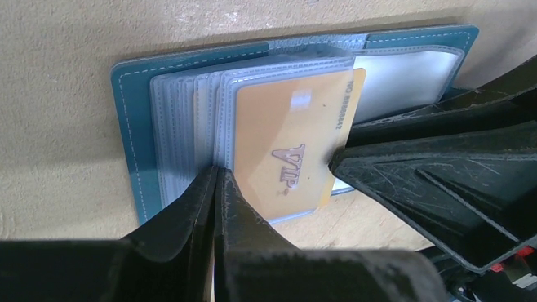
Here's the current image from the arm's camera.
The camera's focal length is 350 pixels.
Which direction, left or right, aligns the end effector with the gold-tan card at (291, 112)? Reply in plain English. Right!
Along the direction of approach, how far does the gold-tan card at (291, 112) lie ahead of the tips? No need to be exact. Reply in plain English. 1 cm or so.
